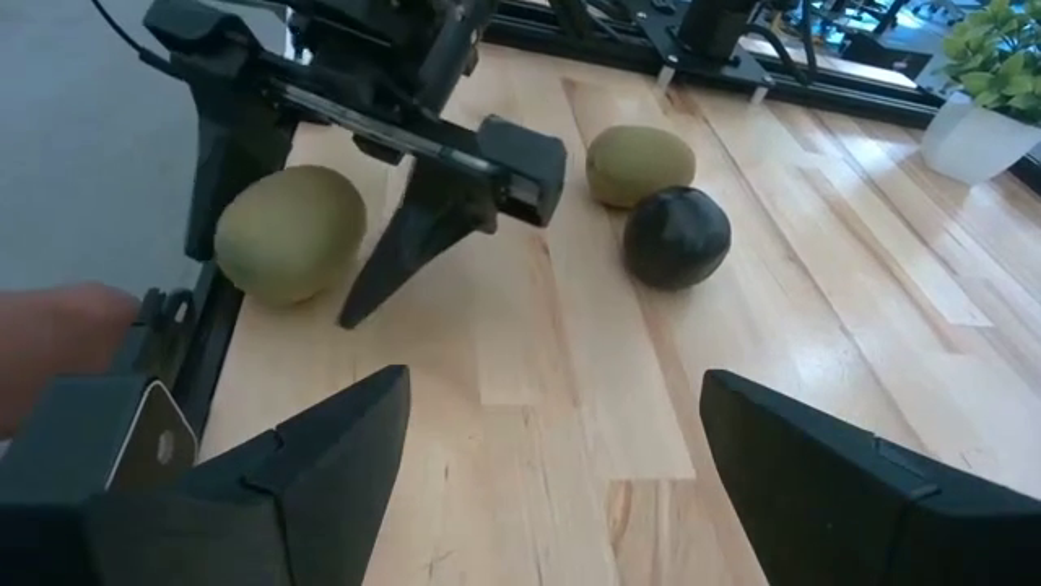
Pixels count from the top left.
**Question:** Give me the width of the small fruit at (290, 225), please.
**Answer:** 2.5 inches

